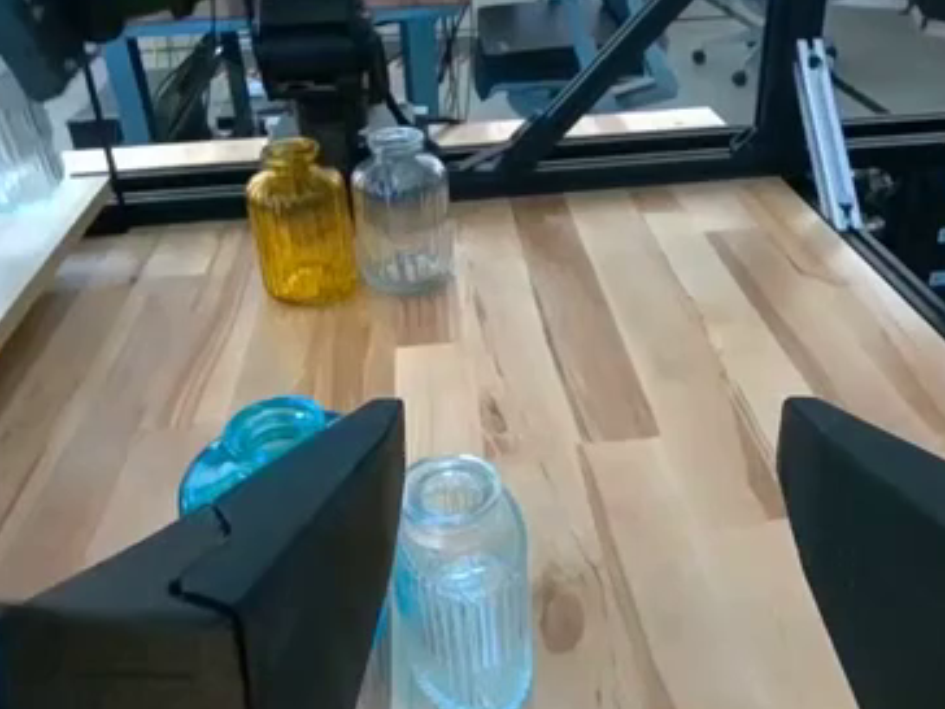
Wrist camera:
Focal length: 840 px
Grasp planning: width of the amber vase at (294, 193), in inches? 2.3 inches
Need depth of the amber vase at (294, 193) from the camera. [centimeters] 51.6 centimeters
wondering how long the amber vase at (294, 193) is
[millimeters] 103 millimeters
